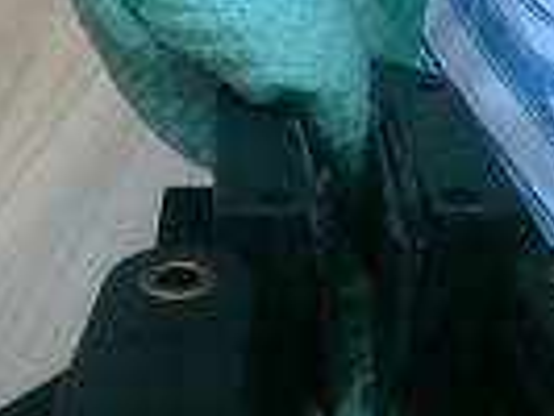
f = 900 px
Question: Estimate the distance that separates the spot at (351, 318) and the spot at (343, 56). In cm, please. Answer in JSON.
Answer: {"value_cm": 3}

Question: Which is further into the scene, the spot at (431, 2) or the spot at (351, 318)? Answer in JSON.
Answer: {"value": "spot at (431, 2)"}

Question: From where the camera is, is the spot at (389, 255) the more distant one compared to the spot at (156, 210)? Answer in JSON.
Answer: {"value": false}

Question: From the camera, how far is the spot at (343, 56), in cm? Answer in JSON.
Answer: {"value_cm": 10}

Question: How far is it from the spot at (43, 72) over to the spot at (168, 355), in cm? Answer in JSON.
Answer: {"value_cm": 22}

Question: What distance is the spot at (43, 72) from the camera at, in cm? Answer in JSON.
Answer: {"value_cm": 27}

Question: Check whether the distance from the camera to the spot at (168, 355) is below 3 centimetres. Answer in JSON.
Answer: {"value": false}

